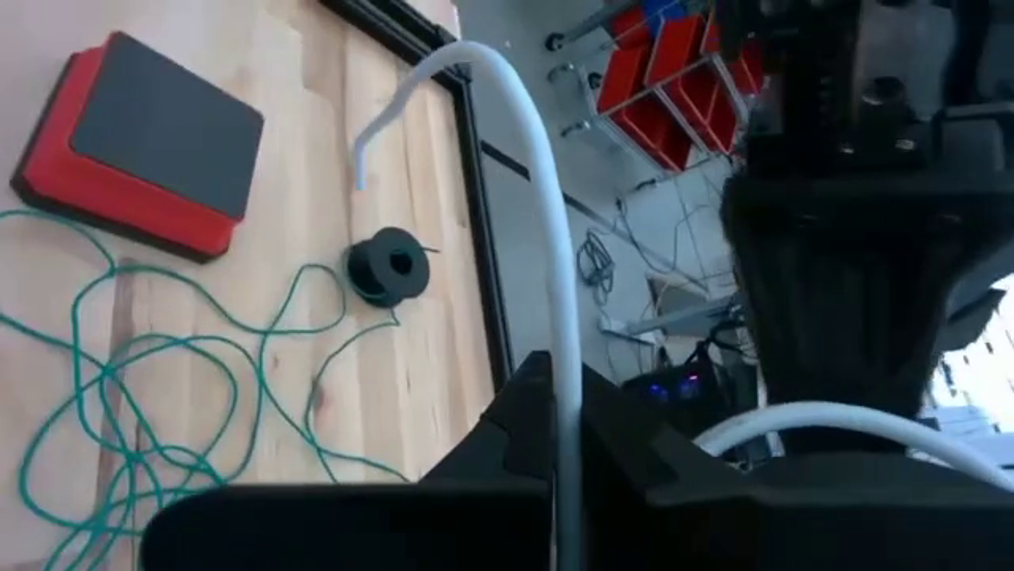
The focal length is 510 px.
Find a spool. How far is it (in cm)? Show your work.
Position in the image: (388, 262)
Edge pixels: (353, 285), (423, 250)
Size in pixels = sqrt((423 - 353)^2 + (285 - 250)^2) = 78 px
Actual size ≈ 7.1 cm
Depth = focal length * actual size / size in pixels = 510 * 7.1 / 78 = 46.4 cm
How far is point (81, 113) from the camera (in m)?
0.271
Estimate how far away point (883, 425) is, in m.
0.102
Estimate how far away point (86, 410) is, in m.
0.276
